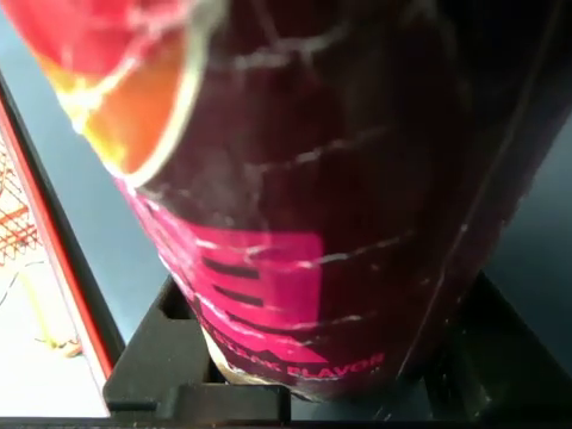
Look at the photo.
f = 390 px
> Taking 100 mm as the threshold, is the spot at (93, 236) beyond it from the camera?
Yes
> Is the spot at (103, 200) at less than 400 mm from the camera?
Yes
> Tell me the distance from the viewpoint to the spot at (14, 130). No need to be exact. Reply in plain English.
The depth is 292 mm.
> The spot at (93, 236) and the spot at (88, 156): distance? No need to be exact. Reply in plain English.
Best guess: 71 mm.
> What is the depth value of the spot at (5, 107)? No need to be exact. Reply in plain English.
That's 308 mm.
